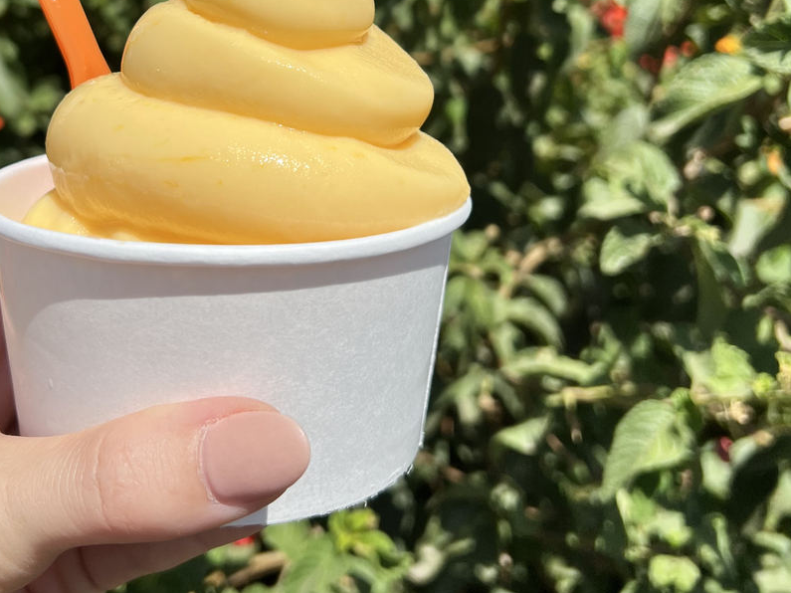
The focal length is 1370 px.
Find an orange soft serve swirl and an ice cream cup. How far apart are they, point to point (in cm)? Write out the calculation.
Orange soft serve swirl: pixel (254, 86), depth ≈ 26.5 cm
Ice cream cup: pixel (225, 334), depth ≈ 24.9 cm
Offset in the image plane ≈ 4.7 cm
Depth offset = 26.5 - 24.9 = 1.6 cm
Straight-line distance = sqrt(offset in the image plane^2 + depth offset^2) = sqrt(4.7^2 + 1.6^2) = 5.0 cm
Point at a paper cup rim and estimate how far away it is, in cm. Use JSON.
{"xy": [197, 250], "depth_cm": 23.8}
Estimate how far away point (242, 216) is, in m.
0.251
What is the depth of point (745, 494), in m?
0.343
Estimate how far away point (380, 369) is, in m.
0.268
